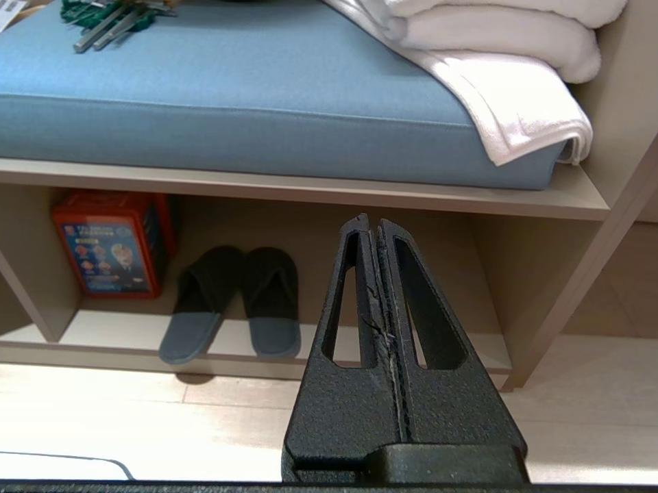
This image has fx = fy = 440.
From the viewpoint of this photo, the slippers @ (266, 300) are 81.0 cm away.
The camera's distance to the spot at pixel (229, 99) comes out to 48.9 cm.
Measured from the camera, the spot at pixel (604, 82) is 53.9 cm away.
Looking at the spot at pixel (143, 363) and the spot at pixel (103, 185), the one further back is the spot at pixel (143, 363).
